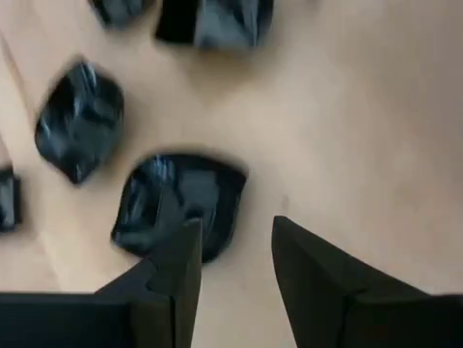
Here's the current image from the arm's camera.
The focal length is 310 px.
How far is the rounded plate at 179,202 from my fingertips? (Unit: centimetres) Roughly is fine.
That's about 11 centimeters.
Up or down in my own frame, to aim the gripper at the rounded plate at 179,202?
It's down.
